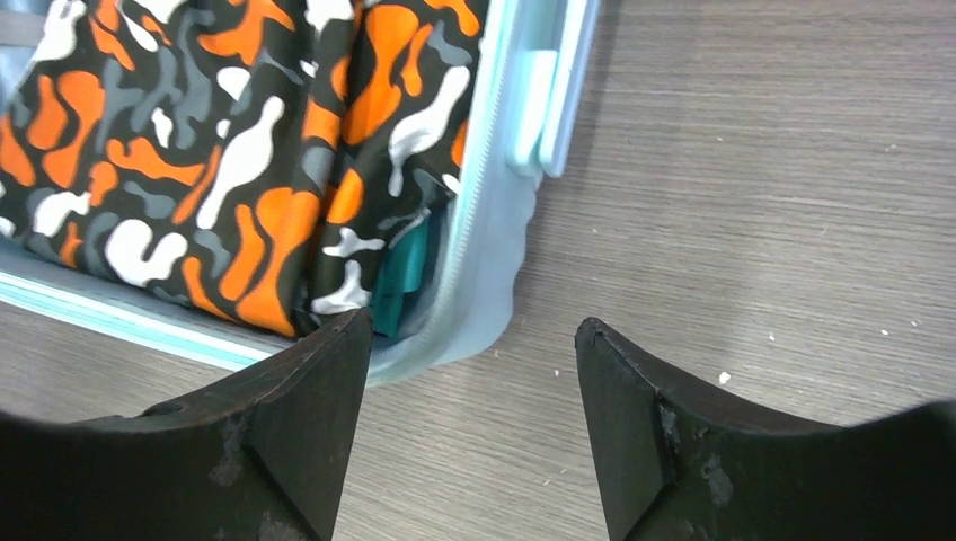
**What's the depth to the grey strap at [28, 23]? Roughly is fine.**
355 millimetres

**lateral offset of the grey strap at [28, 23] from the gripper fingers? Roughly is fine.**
left: 329 millimetres

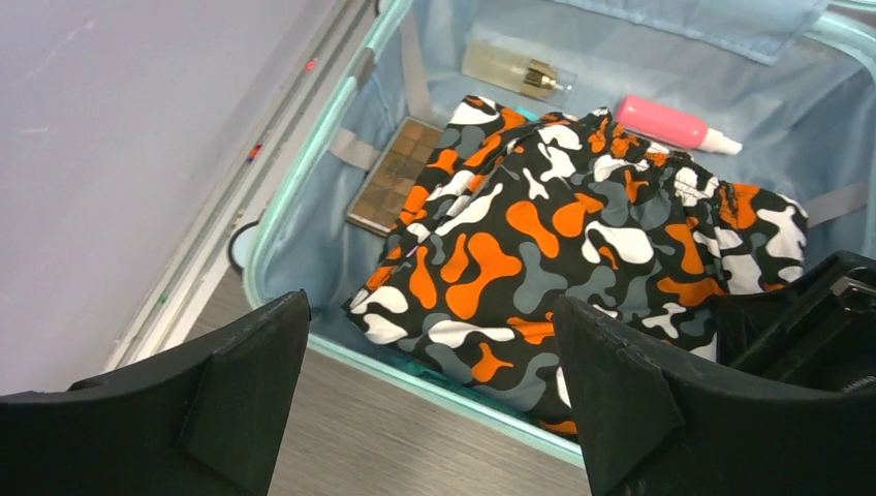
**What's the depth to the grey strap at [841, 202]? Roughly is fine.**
356 millimetres

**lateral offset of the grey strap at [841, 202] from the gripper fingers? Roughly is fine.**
right: 329 millimetres

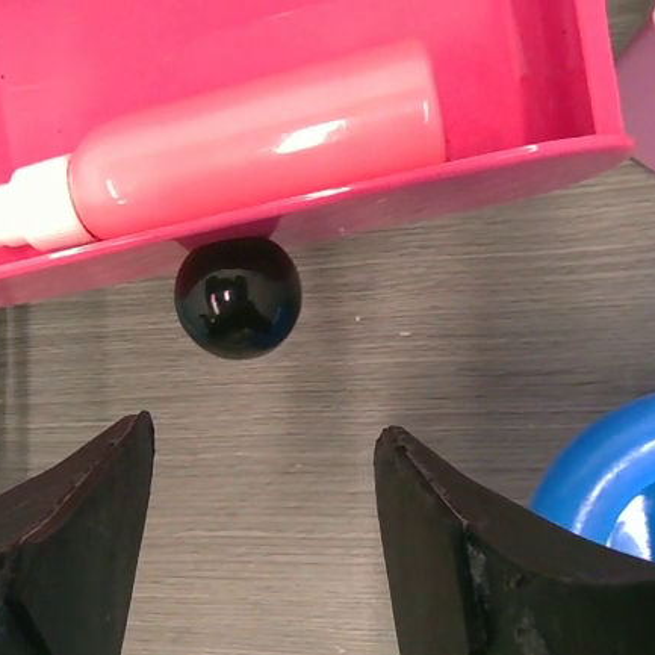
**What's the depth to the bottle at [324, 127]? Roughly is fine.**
140 millimetres

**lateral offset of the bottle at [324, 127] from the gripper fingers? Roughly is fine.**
right: 14 millimetres

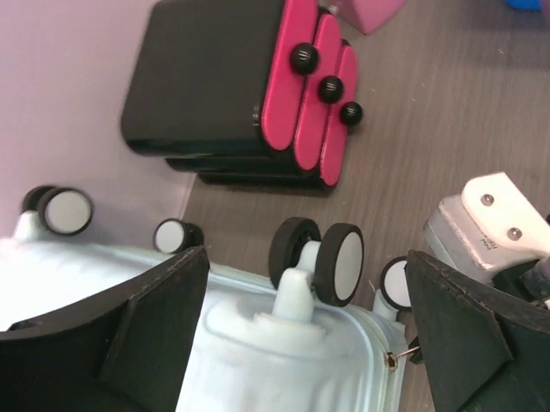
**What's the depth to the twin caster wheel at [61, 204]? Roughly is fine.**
405 millimetres

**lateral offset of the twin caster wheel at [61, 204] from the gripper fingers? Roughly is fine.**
left: 268 millimetres

